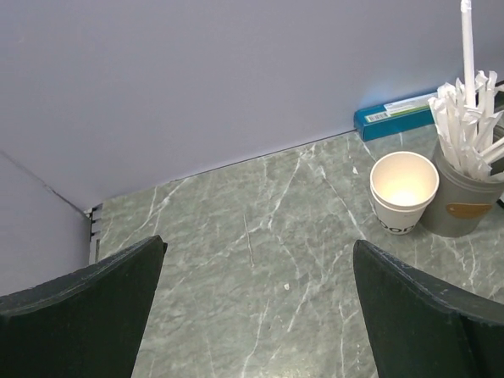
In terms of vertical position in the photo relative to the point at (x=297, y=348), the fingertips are further up.
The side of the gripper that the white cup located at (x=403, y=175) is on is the right.
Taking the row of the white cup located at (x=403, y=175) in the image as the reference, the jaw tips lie below it.
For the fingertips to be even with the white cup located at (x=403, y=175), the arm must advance 25 cm.
